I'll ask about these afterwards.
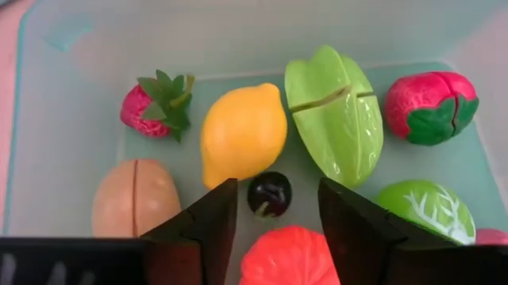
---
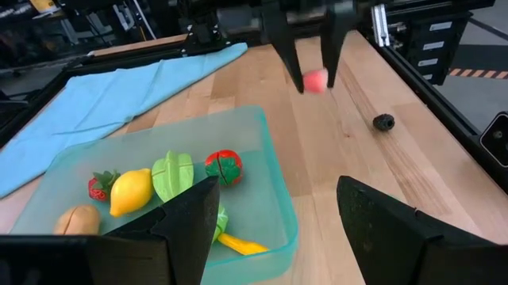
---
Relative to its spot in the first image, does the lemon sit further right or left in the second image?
Left.
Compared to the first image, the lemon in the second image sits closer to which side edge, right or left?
Left.
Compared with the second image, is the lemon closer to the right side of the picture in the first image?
Yes.
